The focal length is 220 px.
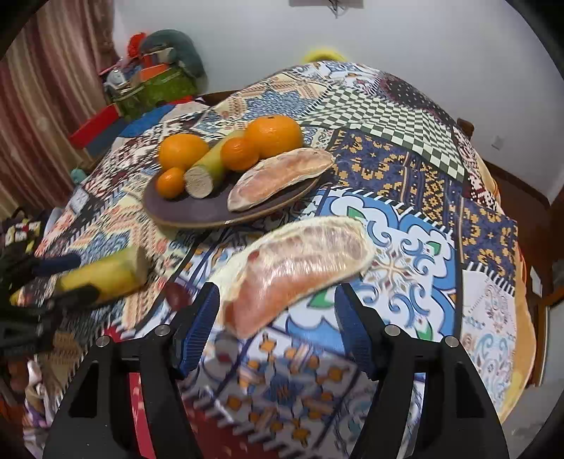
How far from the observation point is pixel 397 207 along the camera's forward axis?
0.551 ft

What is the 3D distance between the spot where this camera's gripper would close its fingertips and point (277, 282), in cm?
0.8

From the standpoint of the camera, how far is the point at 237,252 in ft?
0.539

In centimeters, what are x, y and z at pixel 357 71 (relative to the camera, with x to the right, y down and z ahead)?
(18.8, -37.3, 37.3)

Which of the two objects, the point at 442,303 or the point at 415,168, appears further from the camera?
the point at 415,168

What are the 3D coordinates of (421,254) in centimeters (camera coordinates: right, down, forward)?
(11.0, 1.5, 13.9)

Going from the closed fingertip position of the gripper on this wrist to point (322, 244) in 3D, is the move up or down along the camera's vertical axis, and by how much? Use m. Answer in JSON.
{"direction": "up", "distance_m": 0.030}

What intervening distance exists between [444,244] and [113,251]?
313 millimetres

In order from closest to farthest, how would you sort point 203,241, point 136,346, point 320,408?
point 136,346
point 320,408
point 203,241

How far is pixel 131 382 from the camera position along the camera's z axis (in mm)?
102

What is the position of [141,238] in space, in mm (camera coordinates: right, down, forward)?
(-134, 4, 188)

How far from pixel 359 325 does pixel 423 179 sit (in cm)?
18.5

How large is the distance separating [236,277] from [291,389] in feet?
0.259

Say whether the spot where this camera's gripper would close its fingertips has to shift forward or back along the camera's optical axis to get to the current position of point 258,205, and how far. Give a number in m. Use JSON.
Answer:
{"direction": "forward", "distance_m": 0.051}

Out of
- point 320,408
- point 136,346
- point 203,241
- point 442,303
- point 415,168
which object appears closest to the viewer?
point 136,346

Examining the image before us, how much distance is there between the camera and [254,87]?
1.163ft

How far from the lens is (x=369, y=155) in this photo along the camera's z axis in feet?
0.699

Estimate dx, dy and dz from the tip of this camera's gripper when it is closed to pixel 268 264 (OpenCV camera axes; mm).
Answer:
(-6, -18, 9)

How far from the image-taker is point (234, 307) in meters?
0.133

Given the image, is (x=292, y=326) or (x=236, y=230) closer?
(x=292, y=326)

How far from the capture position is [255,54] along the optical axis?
1.029 metres

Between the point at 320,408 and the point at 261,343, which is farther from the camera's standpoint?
the point at 261,343

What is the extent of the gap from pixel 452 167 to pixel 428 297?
0.672 ft

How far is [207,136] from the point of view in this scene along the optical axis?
317 mm

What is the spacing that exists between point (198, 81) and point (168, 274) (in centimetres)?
171.7

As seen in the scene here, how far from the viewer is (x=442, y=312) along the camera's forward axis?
112mm

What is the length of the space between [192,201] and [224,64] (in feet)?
4.901
